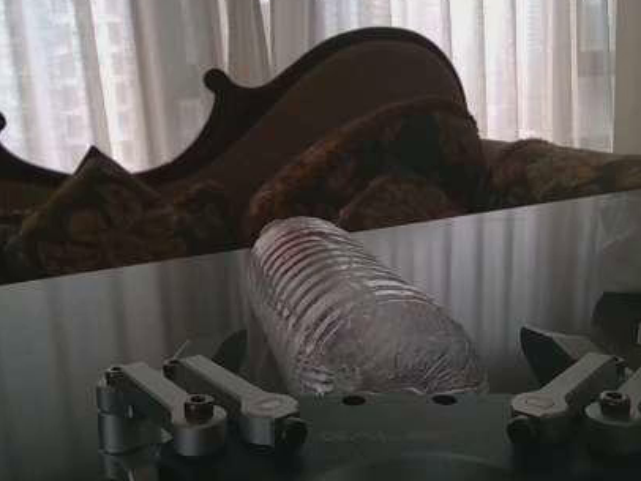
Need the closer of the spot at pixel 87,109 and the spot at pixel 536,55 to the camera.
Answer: spot at pixel 87,109
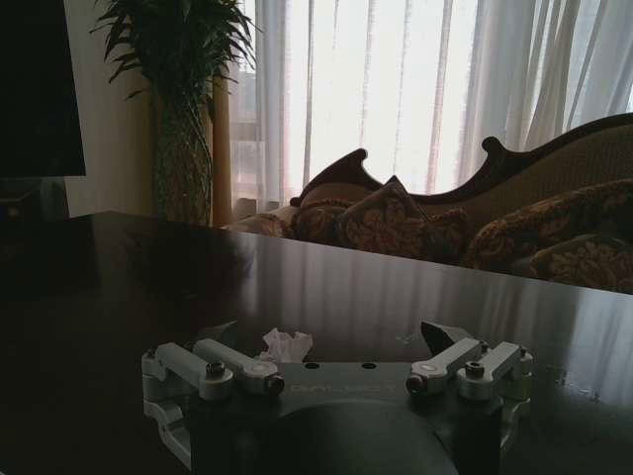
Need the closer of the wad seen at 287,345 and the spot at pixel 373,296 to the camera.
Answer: wad seen at 287,345
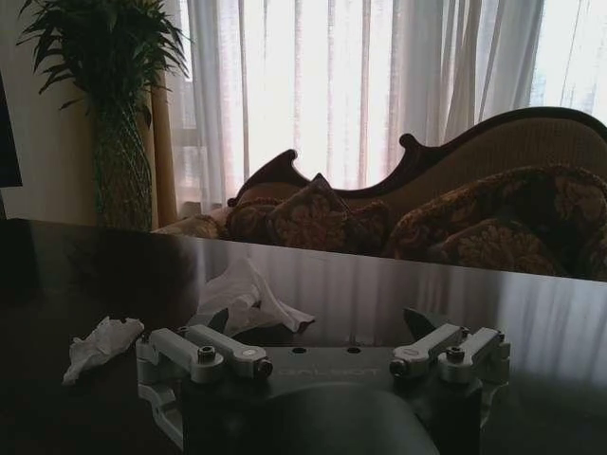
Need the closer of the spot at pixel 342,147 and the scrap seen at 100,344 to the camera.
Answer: scrap seen at 100,344
